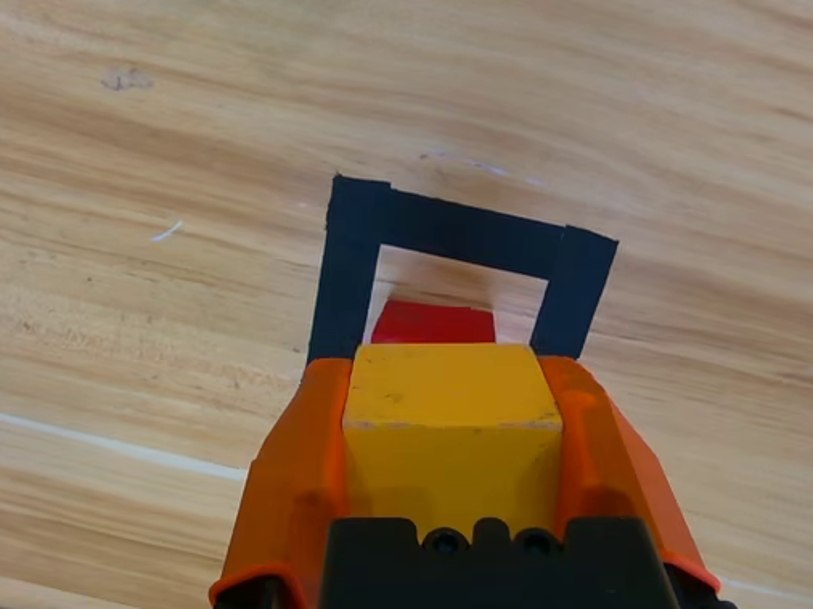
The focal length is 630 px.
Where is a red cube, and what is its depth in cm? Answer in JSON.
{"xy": [433, 322], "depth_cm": 21.6}
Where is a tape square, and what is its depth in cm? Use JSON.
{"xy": [347, 269], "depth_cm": 23.3}
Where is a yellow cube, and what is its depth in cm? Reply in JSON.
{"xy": [452, 413], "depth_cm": 11.3}
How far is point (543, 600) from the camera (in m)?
0.070
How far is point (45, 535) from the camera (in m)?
0.290
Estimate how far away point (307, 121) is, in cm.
21.5
